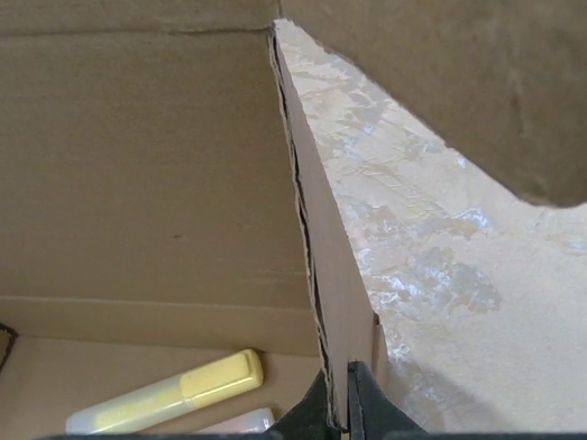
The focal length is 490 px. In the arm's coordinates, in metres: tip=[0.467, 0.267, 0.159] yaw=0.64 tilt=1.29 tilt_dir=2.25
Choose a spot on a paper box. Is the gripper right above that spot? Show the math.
Paper box: at (100, 196)
Going straight down, the gripper lands at: (383, 435)
Gap right in the image ≈ -0.071 m
Gap up in the image ≈ 0.044 m
Image right, in the arm's axes = (cos(yaw), sin(yaw)) = (cos(0.64), sin(0.64)) = (0.802, 0.597)
Image up, in the arm's axes = (-sin(yaw), cos(yaw)) = (-0.597, 0.802)
Move = gap right × image right + gap up × image up = -0.071 × (0.802, 0.597) + 0.044 × (-0.597, 0.802) = (-0.083, -0.007) m
Goal = tip + move = (0.467, 0.267) + (-0.083, -0.007) = (0.384, 0.260) m
Length of the move = √((-0.083)² + (-0.007)²) = 0.083 m
Lined up (within 0.02 m)? 0.083 ≥ 0.02, so no
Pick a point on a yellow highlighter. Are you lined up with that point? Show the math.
Yellow highlighter: at (229, 376)
Going straight down, the gripper lands at: (383, 435)
Gap right in the image ≈ -0.086 m
Gap up in the image ≈ 0.032 m
Image right, in the arm's axes = (cos(yaw), sin(yaw)) = (cos(0.64), sin(0.64)) = (0.802, 0.597)
Image up, in the arm's axes = (-sin(yaw), cos(yaw)) = (-0.597, 0.802)
Move = gap right × image right + gap up × image up = -0.086 × (0.802, 0.597) + 0.032 × (-0.597, 0.802) = (-0.088, -0.026) m
Goal = tip + move = (0.467, 0.267) + (-0.088, -0.026) = (0.379, 0.241) m
Length of the move = √((-0.088)² + (-0.026)²) = 0.092 m
Lined up (within 0.02 m)? 0.092 ≥ 0.02, so no
